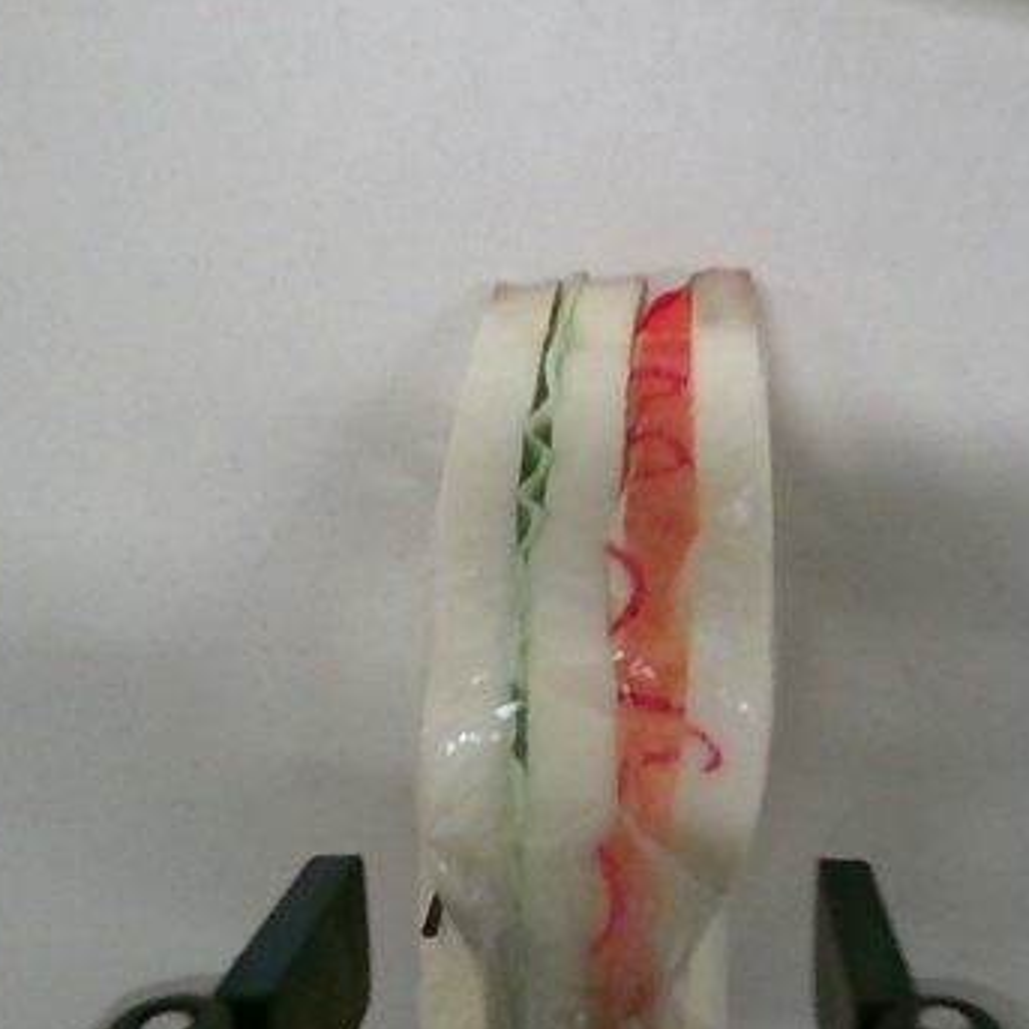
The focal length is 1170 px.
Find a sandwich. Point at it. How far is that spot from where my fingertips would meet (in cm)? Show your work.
Where the fingertips would meet: pixel (597, 904), depth ≈ 16.3 cm
Sandwich: pixel (604, 757), depth ≈ 15.3 cm
Forward = object depth - fingertip depth = 15.3 - 16.3 = -1.0 cm
Right of the fingertips ≈ 0.2 cm
Down from the fingertips ≈ -2.3 cm
Total distance = √(forward² + right² + down²) = √((-1.0)² + 0.2² + (-2.3)²) = 2.5 cm
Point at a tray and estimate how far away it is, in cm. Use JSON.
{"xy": [76, 397], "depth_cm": 21.2}
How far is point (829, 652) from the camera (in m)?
0.224
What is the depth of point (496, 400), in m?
0.177
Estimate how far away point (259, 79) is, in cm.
19.8
